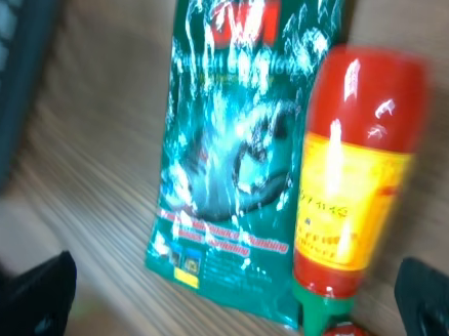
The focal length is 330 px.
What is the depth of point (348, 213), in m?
0.18
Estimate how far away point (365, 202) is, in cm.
17.7
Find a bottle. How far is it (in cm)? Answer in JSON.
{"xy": [369, 94], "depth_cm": 16.9}
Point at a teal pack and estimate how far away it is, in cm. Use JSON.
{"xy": [260, 14], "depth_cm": 24.4}
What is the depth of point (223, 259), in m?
0.25
